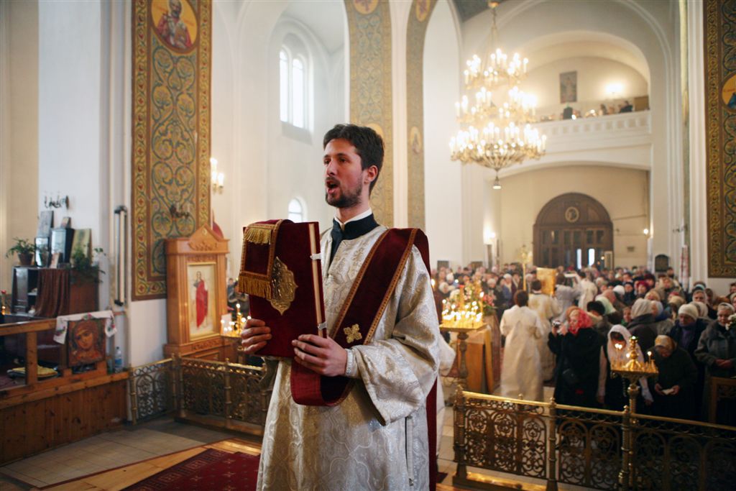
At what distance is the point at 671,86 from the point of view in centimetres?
1678

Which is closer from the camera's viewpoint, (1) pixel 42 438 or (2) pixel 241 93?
(1) pixel 42 438

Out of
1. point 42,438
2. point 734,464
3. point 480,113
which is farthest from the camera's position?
point 480,113

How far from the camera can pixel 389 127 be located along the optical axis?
962cm

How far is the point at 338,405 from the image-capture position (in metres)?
1.73

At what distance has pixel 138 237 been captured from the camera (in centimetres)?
603

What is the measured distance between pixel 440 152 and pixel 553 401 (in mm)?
15326

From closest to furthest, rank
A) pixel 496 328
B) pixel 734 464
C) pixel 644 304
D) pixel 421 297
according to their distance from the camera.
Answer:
pixel 421 297
pixel 734 464
pixel 644 304
pixel 496 328

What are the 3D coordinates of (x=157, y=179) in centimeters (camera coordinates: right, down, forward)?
(-269, -84, 631)

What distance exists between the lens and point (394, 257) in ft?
5.94

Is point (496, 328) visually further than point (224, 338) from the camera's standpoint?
Yes

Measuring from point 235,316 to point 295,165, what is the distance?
9132mm

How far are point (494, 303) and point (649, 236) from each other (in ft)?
45.9

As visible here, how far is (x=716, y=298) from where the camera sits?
695 centimetres

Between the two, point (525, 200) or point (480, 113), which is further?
point (525, 200)

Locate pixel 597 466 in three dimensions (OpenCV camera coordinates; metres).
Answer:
(2.24, 2.16, 4.82)

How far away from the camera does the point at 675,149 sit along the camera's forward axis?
654 inches

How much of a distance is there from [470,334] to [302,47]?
13326 mm

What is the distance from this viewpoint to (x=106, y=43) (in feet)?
19.5

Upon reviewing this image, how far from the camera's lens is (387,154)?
9.69 metres

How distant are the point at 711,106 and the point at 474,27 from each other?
13291 mm

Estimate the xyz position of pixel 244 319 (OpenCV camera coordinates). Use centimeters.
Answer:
(-156, 93, 622)

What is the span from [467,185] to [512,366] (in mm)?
13005
